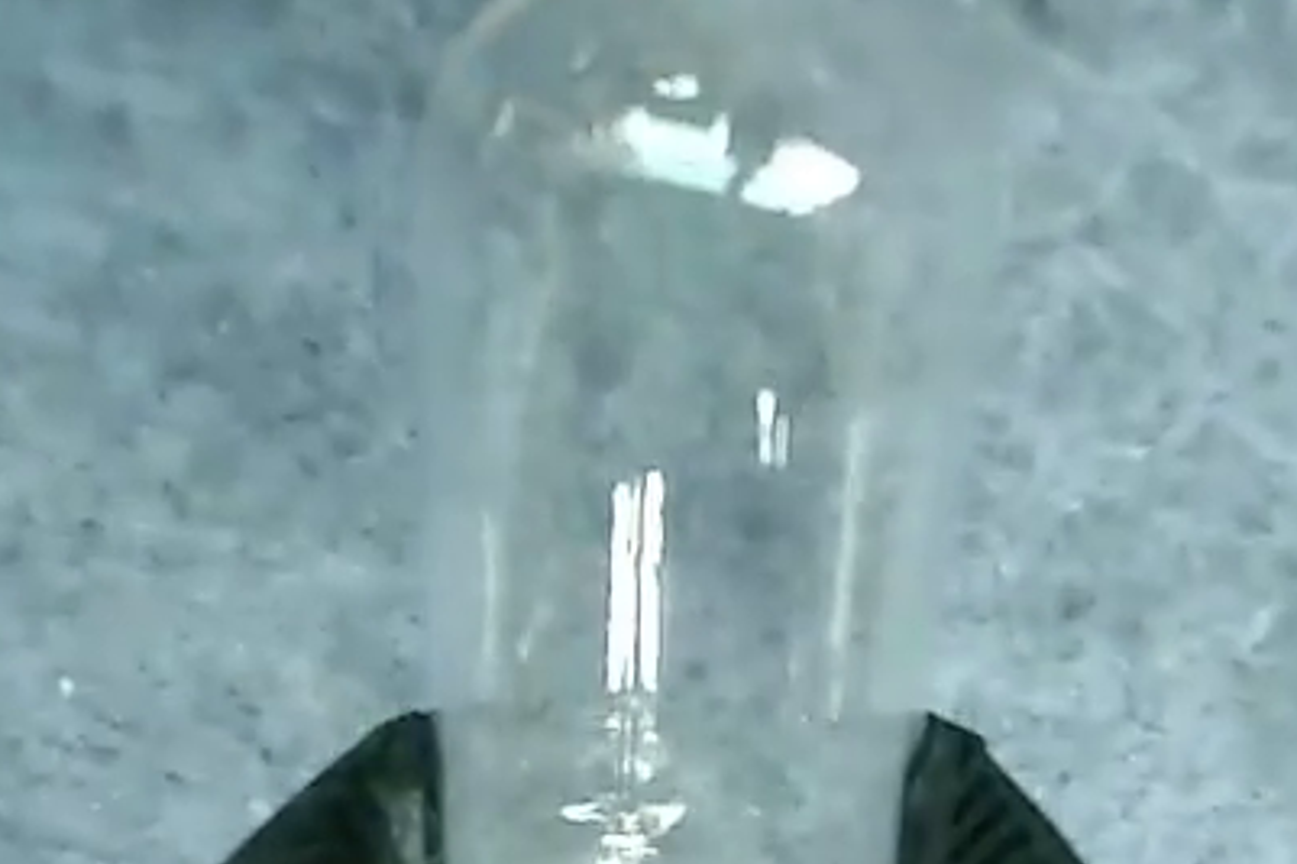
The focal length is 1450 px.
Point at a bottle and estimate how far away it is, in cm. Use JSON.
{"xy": [716, 192], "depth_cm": 11.5}
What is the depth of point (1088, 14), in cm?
11.4
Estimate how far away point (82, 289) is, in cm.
12.8
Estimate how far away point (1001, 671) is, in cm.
14.1
